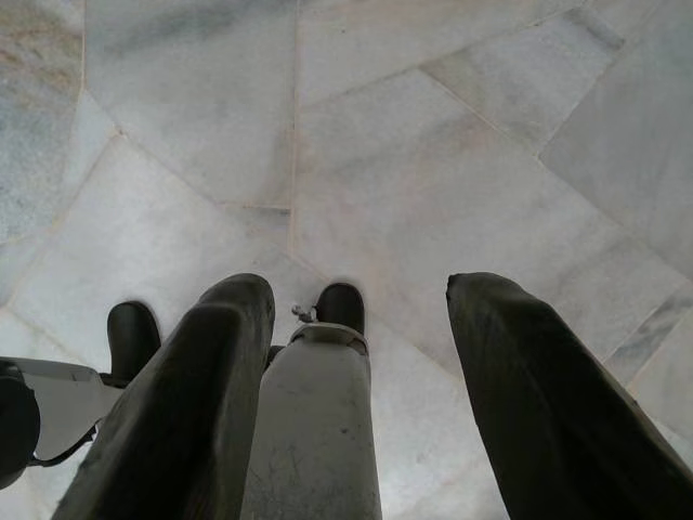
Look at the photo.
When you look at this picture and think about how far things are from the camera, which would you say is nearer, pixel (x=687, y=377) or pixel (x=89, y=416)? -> Pixel (x=89, y=416).
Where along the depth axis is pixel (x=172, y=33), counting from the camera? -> Roughly 62.9 centimeters.
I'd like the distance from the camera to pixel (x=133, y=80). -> Roughly 63.2 centimeters.
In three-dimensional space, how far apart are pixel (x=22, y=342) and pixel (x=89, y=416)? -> Roughly 35.2 centimeters.
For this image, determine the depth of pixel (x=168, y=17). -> Roughly 62.8 centimeters.
